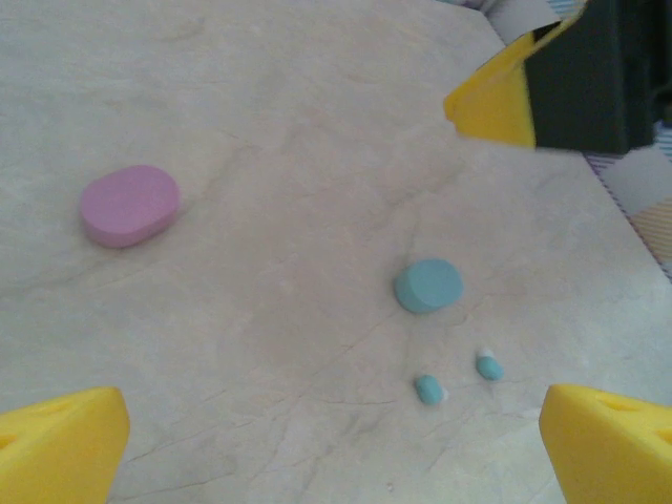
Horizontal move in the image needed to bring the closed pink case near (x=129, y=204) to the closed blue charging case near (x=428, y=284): right.
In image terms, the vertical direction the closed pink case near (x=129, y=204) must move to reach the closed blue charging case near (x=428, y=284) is down.
